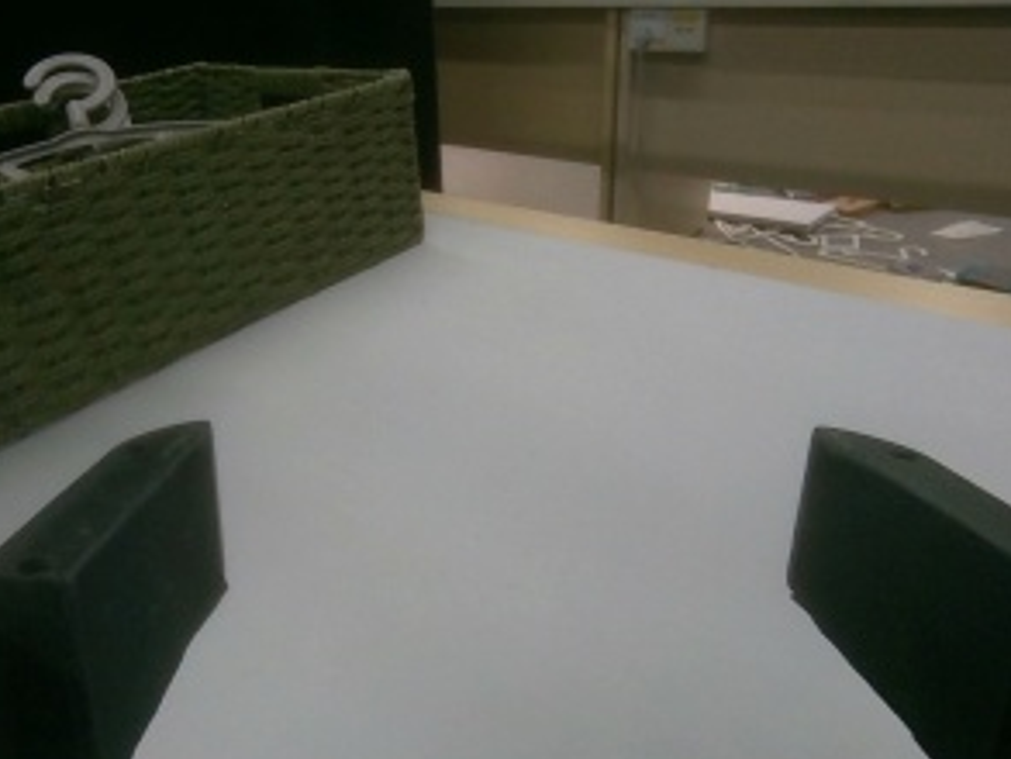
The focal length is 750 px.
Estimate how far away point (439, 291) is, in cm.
49.2
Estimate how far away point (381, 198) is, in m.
0.524
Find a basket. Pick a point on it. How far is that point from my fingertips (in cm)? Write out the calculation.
Where the fingertips would meet: pixel (496, 454), depth ≈ 11.2 cm
Basket: pixel (29, 294), depth ≈ 36.2 cm
Ahead = object depth − fingertip depth = 36.2 − 11.2 = 25.0 cm
Right of the fingertips ≈ -20.6 cm
Down from the fingertips ≈ -6.3 cm
Distance = √(ahead² + right² + down²) = √(25.0² + (-20.6)² + (-6.3)²) = 33.0 cm
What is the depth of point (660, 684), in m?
0.230
